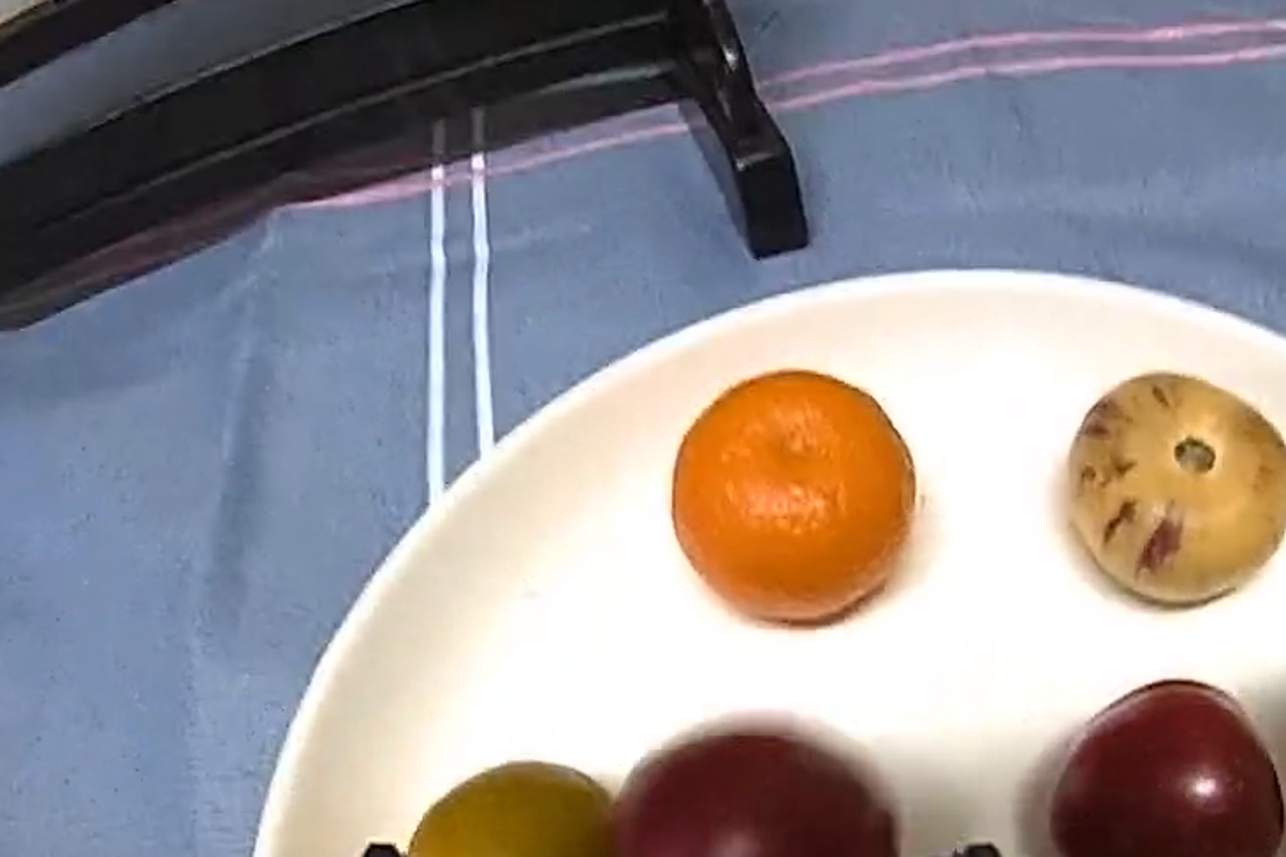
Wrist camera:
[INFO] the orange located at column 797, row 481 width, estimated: 44mm.
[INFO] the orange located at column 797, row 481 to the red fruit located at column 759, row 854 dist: 72mm.
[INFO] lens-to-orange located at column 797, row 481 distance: 188mm.
